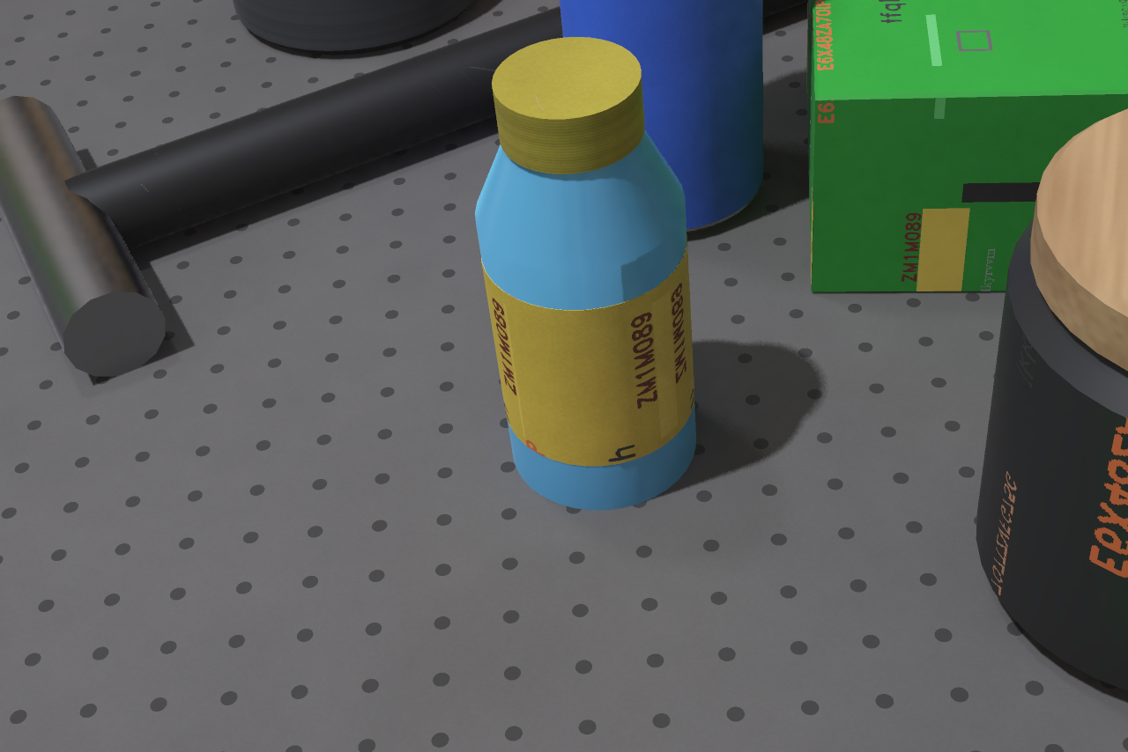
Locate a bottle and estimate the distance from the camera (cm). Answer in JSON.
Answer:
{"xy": [587, 279], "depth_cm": 32.6}

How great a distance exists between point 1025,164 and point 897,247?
0.039m

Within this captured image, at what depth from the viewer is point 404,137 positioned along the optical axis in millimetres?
476

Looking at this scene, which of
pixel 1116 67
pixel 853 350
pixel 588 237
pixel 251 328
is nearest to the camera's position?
pixel 588 237

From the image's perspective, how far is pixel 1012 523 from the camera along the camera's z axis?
0.320 m

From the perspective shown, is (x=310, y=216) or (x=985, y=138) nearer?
(x=985, y=138)

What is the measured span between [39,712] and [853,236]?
0.225 m

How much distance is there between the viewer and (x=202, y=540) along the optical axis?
1.241 ft

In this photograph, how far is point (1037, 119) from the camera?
0.380 metres

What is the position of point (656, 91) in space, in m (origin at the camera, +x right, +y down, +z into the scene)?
(0.024, -0.073, 0.410)

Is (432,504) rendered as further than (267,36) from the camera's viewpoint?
No

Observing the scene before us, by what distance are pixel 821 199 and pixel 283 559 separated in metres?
0.159

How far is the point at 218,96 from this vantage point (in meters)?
0.521

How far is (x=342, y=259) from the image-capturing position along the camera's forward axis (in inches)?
17.81

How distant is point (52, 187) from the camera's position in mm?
445

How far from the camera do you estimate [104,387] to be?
1.382ft

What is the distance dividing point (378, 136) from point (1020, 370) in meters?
0.232

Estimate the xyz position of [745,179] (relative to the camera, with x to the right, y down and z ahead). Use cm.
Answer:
(5.0, -5.4, 44.0)
